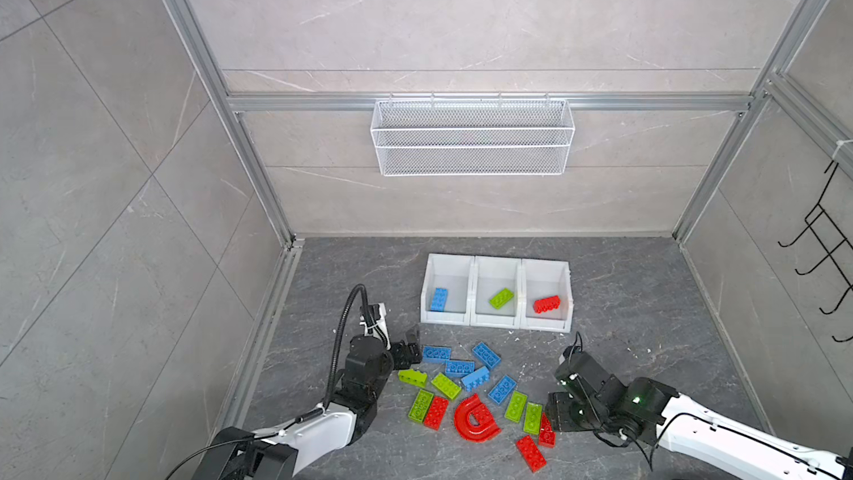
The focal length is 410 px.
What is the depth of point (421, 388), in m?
0.92
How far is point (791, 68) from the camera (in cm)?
86.4
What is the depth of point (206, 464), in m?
0.45
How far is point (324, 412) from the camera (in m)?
0.60
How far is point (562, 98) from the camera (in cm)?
91.8
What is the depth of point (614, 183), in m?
1.13
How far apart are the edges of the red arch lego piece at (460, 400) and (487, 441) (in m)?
0.10
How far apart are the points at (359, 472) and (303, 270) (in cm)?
58.1
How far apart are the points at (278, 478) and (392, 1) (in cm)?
81.7
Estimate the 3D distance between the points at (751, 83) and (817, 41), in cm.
12.6
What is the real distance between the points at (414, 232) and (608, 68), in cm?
67.5
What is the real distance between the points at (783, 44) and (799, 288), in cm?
49.9
